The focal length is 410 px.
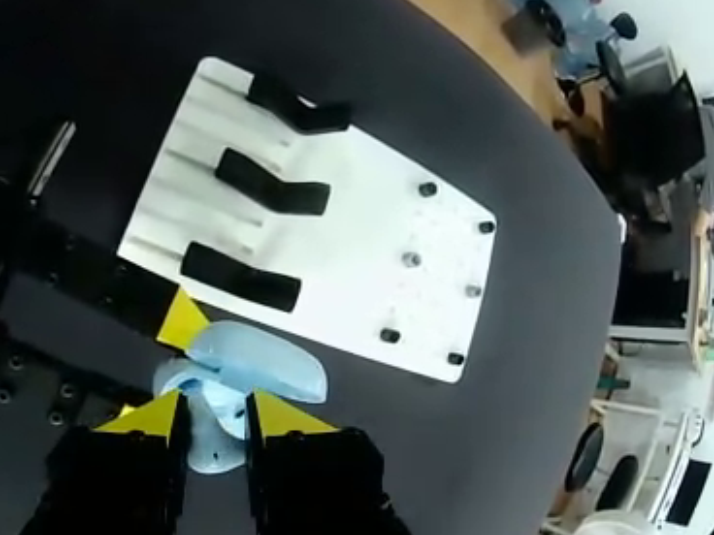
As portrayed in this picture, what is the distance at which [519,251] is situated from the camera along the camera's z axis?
0.416 metres

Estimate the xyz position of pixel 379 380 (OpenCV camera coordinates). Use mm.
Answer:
(20, 88, 315)

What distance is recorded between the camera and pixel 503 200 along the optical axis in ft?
1.325

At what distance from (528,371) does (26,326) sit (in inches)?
18.50

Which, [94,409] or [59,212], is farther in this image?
[59,212]

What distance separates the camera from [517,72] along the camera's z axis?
174.7 cm

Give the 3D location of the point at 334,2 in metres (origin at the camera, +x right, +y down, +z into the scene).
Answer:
(-0.004, -0.229, 0.308)

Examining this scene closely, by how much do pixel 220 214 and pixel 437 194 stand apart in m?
0.187

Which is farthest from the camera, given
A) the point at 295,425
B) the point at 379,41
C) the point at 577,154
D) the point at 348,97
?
the point at 577,154

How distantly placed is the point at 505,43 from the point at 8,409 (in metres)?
2.182

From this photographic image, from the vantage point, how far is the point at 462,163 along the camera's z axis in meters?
0.372

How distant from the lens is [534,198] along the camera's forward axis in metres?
0.440

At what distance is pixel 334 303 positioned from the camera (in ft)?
0.942

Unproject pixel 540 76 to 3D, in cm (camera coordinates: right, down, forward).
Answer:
(105.2, -95.9, 187.9)

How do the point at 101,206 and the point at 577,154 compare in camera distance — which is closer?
the point at 101,206

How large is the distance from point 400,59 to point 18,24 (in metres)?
0.316

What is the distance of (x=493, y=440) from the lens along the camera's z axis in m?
0.401

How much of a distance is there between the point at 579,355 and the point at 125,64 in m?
0.605

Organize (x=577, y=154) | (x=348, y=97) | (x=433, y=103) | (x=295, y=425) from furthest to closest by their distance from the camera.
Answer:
(x=577, y=154)
(x=433, y=103)
(x=348, y=97)
(x=295, y=425)

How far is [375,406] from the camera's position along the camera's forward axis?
313mm

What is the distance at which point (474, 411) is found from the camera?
37.9 centimetres

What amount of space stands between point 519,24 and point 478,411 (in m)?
1.930

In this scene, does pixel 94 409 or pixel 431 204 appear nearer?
pixel 94 409
